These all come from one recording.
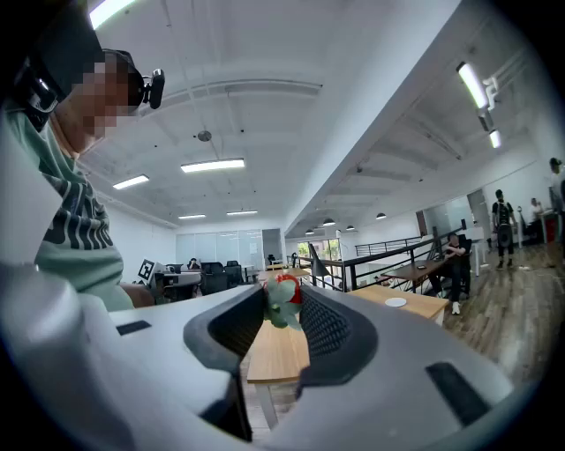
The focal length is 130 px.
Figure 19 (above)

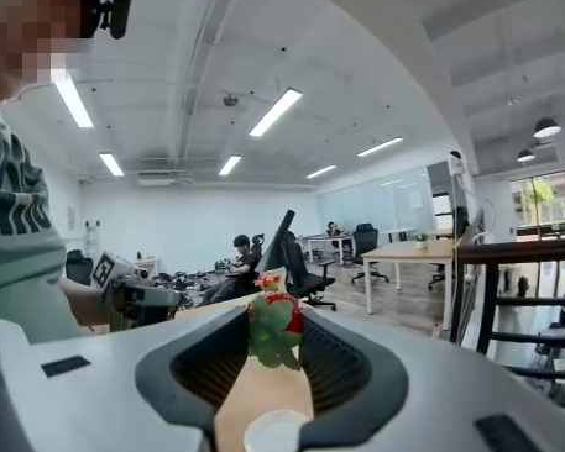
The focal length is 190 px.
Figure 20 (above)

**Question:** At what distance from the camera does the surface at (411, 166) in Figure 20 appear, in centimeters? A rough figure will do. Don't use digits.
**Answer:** four hundred forty-one centimetres

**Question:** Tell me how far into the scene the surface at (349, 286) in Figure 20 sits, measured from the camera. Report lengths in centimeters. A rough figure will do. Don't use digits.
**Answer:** three hundred thirteen centimetres

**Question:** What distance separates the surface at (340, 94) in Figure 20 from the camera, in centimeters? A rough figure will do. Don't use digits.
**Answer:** three hundred fifteen centimetres

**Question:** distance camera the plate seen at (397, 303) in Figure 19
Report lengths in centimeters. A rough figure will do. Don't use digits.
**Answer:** sixty-six centimetres

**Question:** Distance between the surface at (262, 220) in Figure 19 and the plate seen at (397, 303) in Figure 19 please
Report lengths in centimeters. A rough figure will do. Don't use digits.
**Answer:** five hundred eighty-four centimetres

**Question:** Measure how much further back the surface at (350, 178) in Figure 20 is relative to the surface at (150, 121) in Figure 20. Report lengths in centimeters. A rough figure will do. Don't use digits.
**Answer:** three hundred thirty-one centimetres

